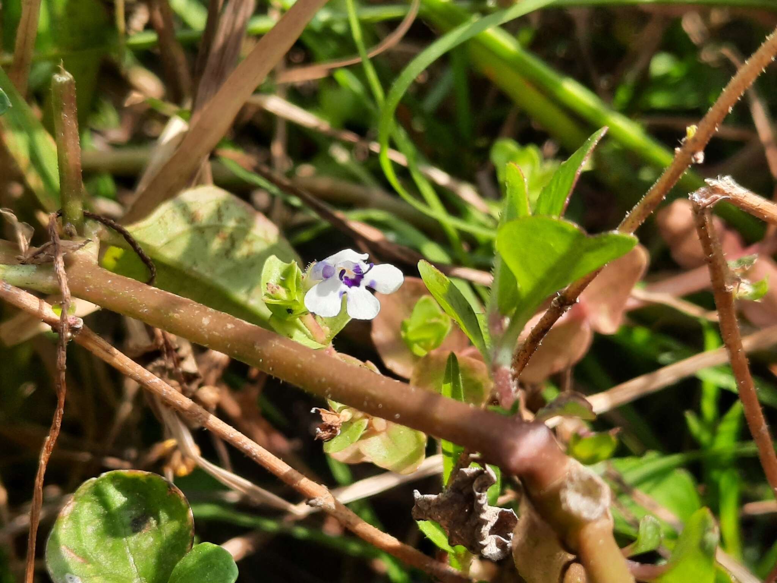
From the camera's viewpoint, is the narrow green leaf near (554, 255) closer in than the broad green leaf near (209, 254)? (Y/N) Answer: Y
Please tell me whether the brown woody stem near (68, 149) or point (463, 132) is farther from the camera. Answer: Point (463, 132)
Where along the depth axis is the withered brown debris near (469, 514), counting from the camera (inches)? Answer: 3.7 in
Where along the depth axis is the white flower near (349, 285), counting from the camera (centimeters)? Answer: 10.0 cm
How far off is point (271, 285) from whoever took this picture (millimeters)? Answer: 100 mm
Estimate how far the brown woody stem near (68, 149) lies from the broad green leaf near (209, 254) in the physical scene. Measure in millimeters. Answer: 19 mm
